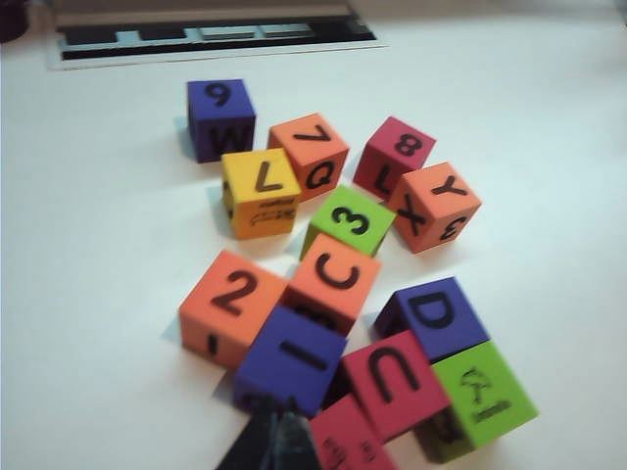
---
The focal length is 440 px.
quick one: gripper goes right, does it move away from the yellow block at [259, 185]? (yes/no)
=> Yes
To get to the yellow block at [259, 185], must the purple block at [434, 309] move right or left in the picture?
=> Left
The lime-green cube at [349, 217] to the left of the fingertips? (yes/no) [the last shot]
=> No
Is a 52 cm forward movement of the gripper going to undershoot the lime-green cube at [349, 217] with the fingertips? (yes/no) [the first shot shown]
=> No
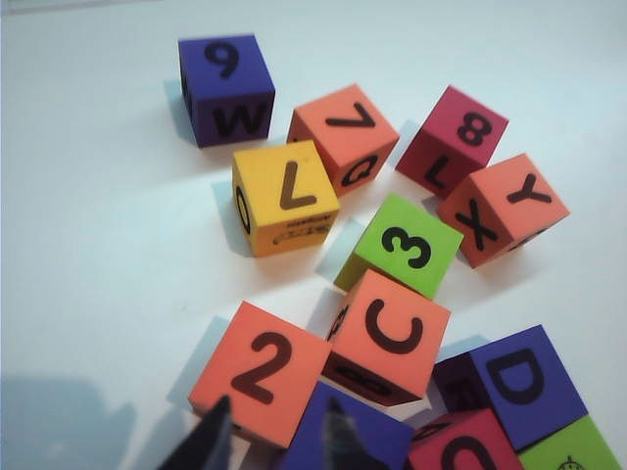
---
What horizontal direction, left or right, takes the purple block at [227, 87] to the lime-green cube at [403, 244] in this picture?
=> Right
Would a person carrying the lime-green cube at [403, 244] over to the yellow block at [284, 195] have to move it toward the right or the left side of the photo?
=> Left
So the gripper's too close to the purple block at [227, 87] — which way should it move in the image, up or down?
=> Down
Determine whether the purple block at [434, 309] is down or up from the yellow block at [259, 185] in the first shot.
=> Down
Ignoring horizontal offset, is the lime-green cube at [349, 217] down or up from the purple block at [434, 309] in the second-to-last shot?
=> Up
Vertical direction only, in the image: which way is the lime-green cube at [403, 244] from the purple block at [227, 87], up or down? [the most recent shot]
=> Down
